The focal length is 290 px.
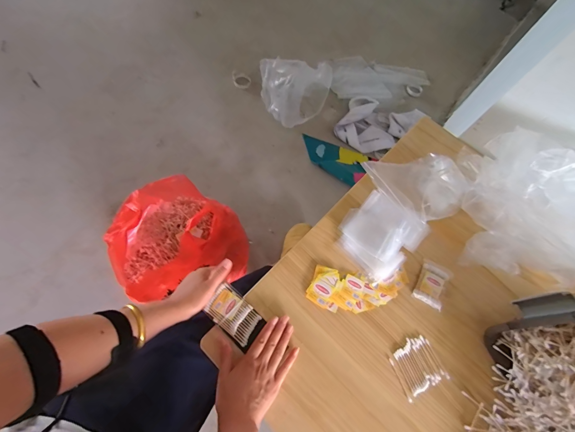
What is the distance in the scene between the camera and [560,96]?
0.61 meters

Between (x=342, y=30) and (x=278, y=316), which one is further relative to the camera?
(x=342, y=30)

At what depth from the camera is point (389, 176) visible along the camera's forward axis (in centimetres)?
63.1

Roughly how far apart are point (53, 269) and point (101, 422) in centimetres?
81.5

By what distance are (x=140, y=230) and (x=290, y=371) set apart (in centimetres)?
65.9

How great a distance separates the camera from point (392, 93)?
5.160ft

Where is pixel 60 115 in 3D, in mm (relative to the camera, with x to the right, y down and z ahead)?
(-1023, -454, 1293)

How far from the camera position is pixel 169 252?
88.9 centimetres

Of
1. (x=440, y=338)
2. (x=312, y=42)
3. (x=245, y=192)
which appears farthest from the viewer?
(x=312, y=42)

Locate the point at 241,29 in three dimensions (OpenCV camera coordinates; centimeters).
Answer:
(-25.4, -103.4, 159.5)

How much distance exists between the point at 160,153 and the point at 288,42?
974 mm

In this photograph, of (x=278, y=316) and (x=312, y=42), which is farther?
(x=312, y=42)

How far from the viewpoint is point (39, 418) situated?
0.38 metres

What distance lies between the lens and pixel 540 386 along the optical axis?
477 millimetres

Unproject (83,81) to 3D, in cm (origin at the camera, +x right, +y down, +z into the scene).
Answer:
(-96.2, -63.3, 135.2)

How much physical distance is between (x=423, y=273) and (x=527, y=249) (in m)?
0.19

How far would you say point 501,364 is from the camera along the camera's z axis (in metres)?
0.53

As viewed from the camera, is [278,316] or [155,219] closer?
[278,316]

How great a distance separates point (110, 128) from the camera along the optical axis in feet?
4.20

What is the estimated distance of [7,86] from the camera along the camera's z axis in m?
1.32

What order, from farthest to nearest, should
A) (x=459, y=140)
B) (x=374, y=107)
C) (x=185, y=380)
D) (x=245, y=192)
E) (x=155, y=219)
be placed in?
1. (x=374, y=107)
2. (x=245, y=192)
3. (x=155, y=219)
4. (x=459, y=140)
5. (x=185, y=380)

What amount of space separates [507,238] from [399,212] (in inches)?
7.54

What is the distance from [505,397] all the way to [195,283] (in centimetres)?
58.8
